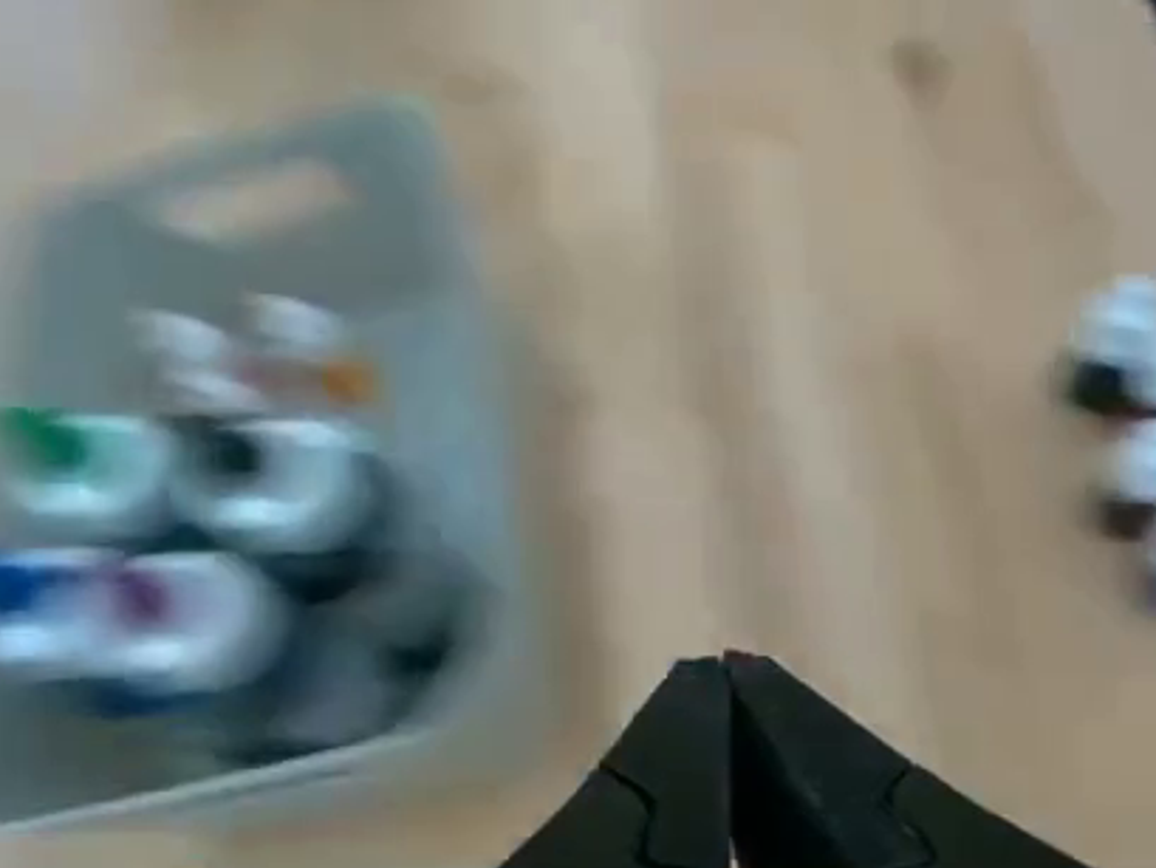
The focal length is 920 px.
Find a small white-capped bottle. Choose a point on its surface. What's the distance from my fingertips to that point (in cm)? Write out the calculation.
Where the fingertips would meet: pixel (713, 678), depth ≈ 11.0 cm
Small white-capped bottle: pixel (1120, 323), depth ≈ 24.3 cm
Ahead = object depth − fingertip depth = 24.3 − 11.0 = 13.3 cm
Right of the fingertips ≈ 12.1 cm
Down from the fingertips ≈ -7.1 cm
Total distance = √(ahead² + right² + down²) = √(13.3² + 12.1² + (-7.1)²) = 19.3 cm
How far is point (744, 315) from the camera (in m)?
0.315
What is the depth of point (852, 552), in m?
0.271
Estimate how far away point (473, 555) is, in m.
0.290
